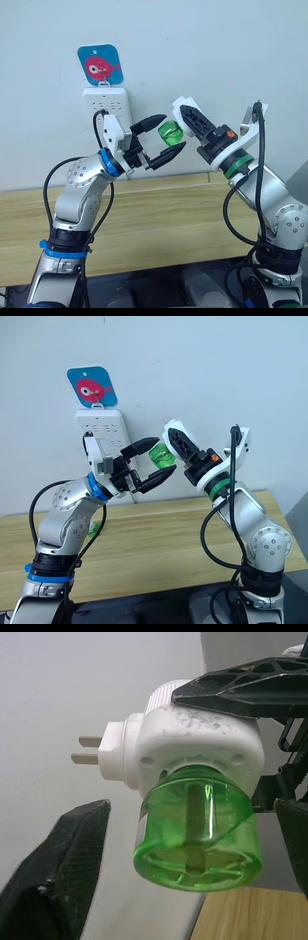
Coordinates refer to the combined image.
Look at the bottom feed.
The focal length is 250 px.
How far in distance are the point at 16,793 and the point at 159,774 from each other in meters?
0.187

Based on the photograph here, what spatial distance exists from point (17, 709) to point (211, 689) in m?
0.215

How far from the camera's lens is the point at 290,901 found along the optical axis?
1.678ft

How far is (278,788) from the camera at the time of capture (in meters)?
0.140

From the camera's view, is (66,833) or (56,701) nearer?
(66,833)

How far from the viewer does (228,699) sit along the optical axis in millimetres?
88

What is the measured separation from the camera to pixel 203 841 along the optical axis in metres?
0.078

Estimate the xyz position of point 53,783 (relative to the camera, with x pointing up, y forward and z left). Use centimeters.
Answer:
(0.3, 27.6, 10.6)

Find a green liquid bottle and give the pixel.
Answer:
(195,824)

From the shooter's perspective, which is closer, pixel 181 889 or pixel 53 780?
pixel 181 889

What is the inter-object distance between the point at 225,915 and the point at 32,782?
1.553 feet

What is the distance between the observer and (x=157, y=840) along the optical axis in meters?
0.082

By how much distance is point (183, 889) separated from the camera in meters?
0.095

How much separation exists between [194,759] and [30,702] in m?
0.221

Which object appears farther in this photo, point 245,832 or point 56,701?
point 56,701

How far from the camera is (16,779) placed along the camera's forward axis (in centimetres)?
24.0

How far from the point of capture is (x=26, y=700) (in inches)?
9.87

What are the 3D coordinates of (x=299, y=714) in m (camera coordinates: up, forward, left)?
(0.027, 0.091, -0.055)
